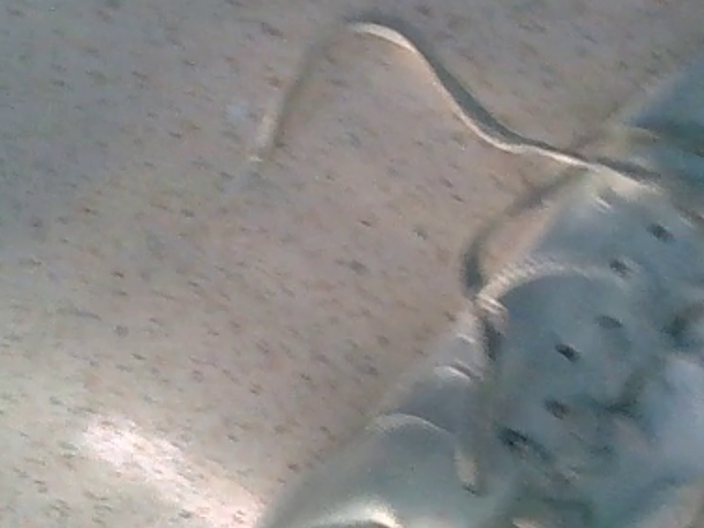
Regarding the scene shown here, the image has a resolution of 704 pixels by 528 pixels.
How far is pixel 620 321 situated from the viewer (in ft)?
0.573

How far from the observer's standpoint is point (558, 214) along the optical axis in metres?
0.199

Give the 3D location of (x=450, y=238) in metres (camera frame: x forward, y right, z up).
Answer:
(0.263, 0.035, 0.009)

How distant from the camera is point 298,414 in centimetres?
27.5

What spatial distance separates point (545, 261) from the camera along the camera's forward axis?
0.628 feet

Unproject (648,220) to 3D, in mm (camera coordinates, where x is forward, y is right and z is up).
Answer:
(185, 75, 11)

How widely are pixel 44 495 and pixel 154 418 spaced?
0.060 m

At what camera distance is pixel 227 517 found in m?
0.282

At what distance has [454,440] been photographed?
169 mm

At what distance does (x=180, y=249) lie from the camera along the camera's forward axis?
0.924 feet

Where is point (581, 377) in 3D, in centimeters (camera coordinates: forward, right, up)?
(17.0, 5.4, -2.7)

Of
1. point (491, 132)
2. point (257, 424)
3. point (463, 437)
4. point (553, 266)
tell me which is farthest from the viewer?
point (257, 424)

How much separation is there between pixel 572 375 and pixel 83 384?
0.658 ft

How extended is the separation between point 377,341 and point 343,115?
0.083 meters

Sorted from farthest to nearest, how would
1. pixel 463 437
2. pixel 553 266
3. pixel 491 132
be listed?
1. pixel 491 132
2. pixel 553 266
3. pixel 463 437

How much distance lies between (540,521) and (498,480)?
1.4 cm

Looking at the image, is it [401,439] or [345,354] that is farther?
[345,354]

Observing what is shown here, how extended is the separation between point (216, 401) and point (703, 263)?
181mm

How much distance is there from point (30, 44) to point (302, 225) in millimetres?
129

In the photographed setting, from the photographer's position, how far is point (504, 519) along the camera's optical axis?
0.508ft

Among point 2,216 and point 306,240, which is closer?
point 306,240

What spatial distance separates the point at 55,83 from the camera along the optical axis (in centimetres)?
28.8
